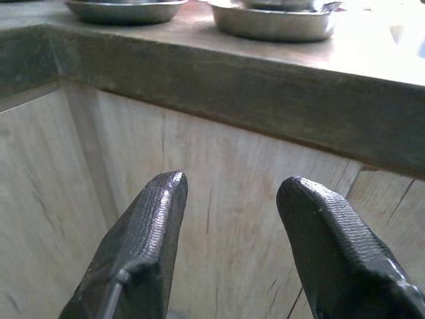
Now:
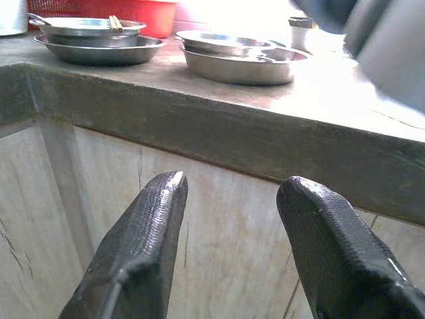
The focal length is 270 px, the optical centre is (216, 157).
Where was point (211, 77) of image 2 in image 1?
[237, 34]
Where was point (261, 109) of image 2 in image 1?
[293, 64]
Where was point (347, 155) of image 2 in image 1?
[387, 113]
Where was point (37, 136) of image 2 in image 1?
[62, 100]
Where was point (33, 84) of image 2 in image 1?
[55, 46]
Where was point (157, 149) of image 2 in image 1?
[181, 111]
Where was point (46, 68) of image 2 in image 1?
[68, 28]
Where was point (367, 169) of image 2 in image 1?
[408, 128]
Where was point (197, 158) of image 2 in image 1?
[222, 120]
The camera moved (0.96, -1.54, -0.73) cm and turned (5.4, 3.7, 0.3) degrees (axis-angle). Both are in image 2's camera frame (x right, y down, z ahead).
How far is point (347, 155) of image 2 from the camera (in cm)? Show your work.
Same point in image 1: (387, 113)
Lens distortion: small
With the camera's turn undone = (387, 113) rotated by (-5.4, -3.7, -0.3) degrees = (362, 139)
Disparity in y = 139 − 155 = -16 px
Pixels from centre = 139 − 157 = -18 px
Depth = (focal length × move down − pixels from centre × move ahead) ÷ disparity = (270 × (-1.54) − (-18) × (-0.73)) ÷ (-16) = (-415.8 − 13.14) ÷ (-16) = -428.94 ÷ (-16) = 26.8 cm
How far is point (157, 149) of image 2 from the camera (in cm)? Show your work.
Same point in image 1: (181, 111)
Lens distortion: small
With the camera's turn undone = (181, 111) rotated by (-5.4, -3.7, -0.3) degrees = (163, 137)
Disparity in y = 137 − 149 = -12 px
Pixels from centre = 137 − 157 = -20 px
Depth = (focal length × move down − pixels from centre × move ahead) ÷ disparity = (270 × (-1.54) − (-20) × (-0.73)) ÷ (-12) = (-415.8 − 14.6) ÷ (-12) = -430.4 ÷ (-12) = 35.9 cm
